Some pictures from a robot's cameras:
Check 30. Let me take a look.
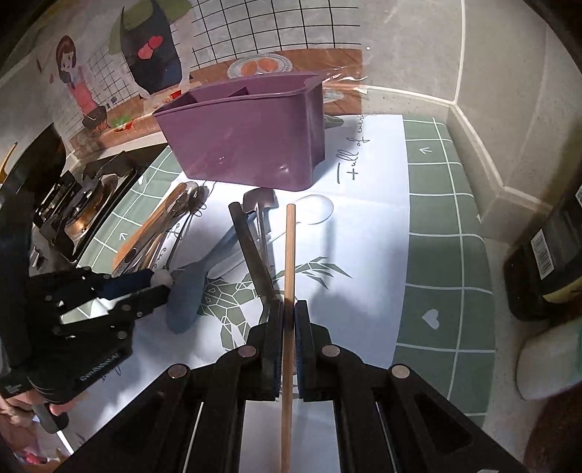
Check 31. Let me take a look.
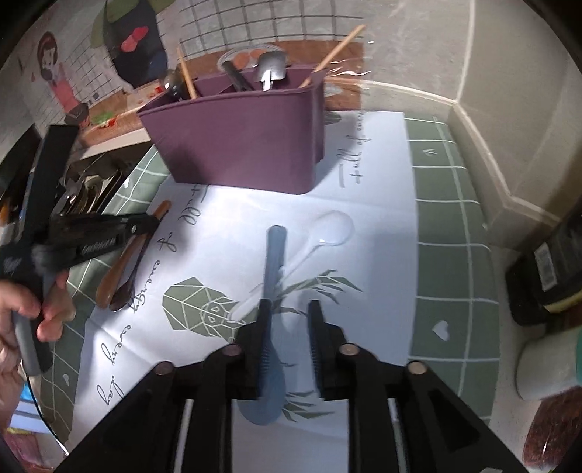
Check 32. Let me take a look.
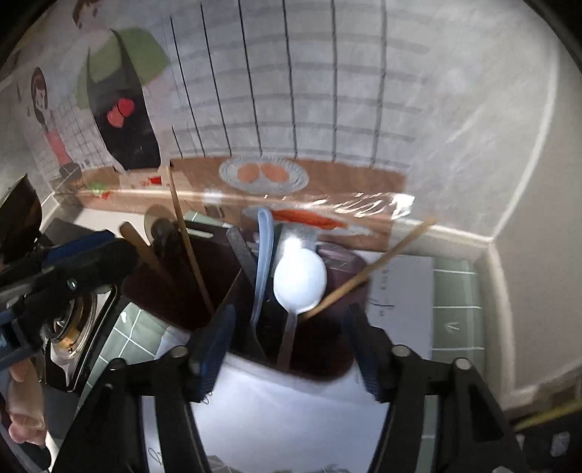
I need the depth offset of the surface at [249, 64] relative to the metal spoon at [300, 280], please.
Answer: 2.6 centimetres.
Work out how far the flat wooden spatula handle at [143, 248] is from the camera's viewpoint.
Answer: 16.7 centimetres.
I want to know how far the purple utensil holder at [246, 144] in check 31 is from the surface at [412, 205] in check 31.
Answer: 16.2 centimetres.
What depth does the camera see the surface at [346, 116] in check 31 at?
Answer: 29.1 centimetres.
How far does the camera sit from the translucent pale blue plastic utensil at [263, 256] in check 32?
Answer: 16.1 centimetres.
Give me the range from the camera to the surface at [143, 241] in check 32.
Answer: 16.8 centimetres.
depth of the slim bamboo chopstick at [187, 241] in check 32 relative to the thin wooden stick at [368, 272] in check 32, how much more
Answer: 4.5 centimetres.
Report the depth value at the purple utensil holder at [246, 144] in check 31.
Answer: 18.2 centimetres.
